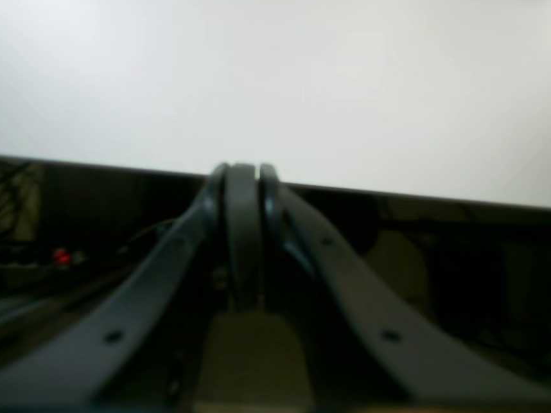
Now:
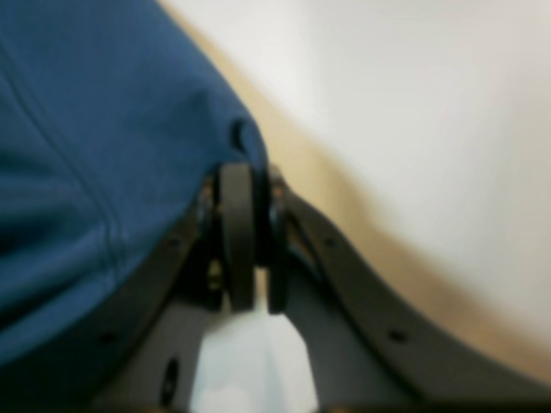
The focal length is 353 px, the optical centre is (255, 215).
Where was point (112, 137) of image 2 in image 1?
out of view
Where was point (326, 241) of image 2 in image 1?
on the gripper
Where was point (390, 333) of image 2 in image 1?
on the gripper
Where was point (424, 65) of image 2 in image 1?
out of view
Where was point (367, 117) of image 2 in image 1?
out of view
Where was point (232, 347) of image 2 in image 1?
out of view
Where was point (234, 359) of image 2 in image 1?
out of view
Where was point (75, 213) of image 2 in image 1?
out of view
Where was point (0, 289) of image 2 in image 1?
out of view
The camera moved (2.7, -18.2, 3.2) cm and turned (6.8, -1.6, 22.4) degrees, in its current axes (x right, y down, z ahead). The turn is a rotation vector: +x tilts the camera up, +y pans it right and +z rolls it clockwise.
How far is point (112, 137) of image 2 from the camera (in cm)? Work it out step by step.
Same point in image 1: out of view, so can't triangulate
Depth ≈ 14.4 cm
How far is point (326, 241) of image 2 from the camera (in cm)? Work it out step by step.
Same point in image 1: it moves with the camera, so can't triangulate
Depth ≈ 8.3 cm
